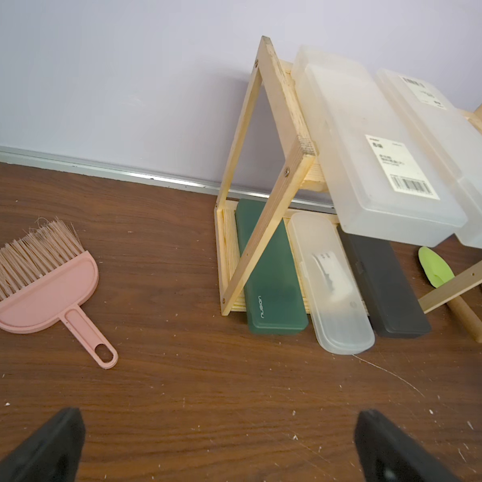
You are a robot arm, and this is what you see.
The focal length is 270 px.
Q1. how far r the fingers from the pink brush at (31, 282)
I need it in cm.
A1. 32.2 cm.

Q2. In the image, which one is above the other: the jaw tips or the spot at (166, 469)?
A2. The jaw tips.

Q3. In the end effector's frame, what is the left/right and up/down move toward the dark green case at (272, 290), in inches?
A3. Right by 2.6 in and down by 4.0 in.

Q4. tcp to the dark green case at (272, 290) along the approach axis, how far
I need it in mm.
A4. 225 mm.

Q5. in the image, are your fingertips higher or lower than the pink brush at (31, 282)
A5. Lower.

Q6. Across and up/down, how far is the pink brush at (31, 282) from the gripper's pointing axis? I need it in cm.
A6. Left by 22.6 cm and down by 8.2 cm.

